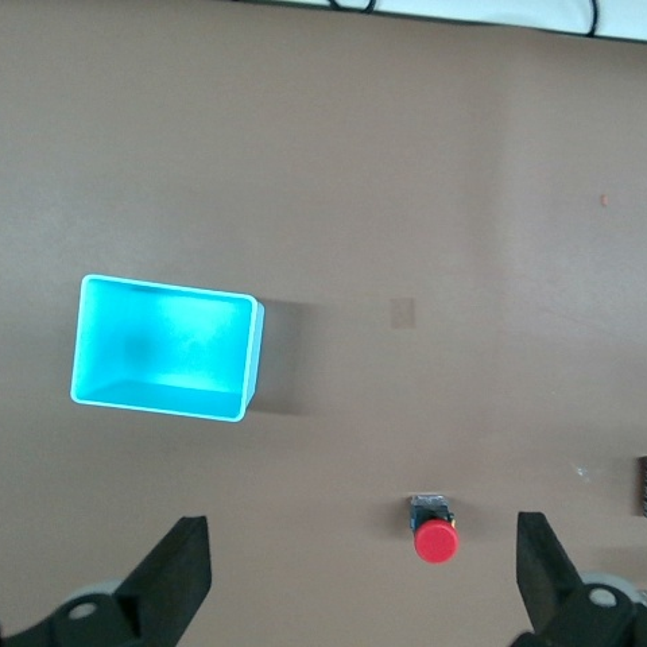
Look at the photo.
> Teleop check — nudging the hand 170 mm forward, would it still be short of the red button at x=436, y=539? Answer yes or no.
yes
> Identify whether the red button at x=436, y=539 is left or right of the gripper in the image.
right
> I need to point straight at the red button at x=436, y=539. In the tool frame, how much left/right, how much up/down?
42 mm to the right / 149 mm down
